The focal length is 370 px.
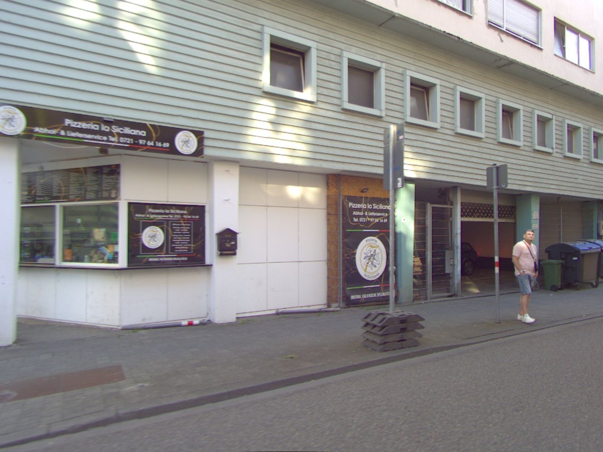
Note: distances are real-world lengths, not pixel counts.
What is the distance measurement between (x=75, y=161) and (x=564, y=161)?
14.8 metres

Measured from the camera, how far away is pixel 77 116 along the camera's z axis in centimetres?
539

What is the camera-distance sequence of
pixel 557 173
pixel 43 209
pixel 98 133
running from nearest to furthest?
pixel 98 133
pixel 43 209
pixel 557 173

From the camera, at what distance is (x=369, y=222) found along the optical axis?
8988 millimetres

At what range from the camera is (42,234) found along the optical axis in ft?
24.5

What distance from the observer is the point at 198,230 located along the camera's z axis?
7.03 meters

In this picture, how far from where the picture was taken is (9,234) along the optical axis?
5228 mm

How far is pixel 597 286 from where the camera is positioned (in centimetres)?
1185

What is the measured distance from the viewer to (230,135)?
6.81 metres

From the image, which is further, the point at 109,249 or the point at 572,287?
the point at 572,287

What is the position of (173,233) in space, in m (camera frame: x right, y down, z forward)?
(-2.39, 0.13, 6.82)

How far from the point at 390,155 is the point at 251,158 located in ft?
10.1

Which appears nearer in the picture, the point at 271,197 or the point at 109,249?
the point at 109,249

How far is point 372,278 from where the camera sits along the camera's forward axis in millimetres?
9037

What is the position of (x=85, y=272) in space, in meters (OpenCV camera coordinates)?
(-3.87, 0.80, 6.50)

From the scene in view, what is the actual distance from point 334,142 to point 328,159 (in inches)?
14.5

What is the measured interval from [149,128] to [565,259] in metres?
12.8

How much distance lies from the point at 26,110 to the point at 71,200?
202 centimetres

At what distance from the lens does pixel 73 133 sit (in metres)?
5.43

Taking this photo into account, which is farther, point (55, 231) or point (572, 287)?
point (572, 287)

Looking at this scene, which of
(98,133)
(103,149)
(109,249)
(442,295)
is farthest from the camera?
(442,295)

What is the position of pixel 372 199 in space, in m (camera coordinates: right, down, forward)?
(1.72, -0.62, 9.03)

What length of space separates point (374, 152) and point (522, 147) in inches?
245
